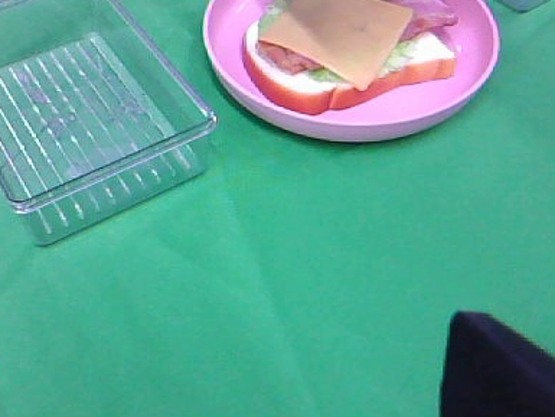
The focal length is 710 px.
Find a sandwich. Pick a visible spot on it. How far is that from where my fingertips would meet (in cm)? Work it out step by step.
Where the fingertips would meet: at (213, 366), depth ≈ 12.1 cm
Sandwich: at (323, 51), depth ≈ 49.9 cm
Ahead = object depth - fingertip depth = 49.9 - 12.1 = 37.8 cm
Right of the fingertips ≈ 7.7 cm
Down from the fingertips ≈ -12.1 cm
Straight-line distance = √(ahead² + right² + down²) = √(37.8² + 7.7² + (-12.1)²) = 40.4 cm
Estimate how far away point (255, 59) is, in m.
0.506
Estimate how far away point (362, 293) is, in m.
0.409
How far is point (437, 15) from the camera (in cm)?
52.0
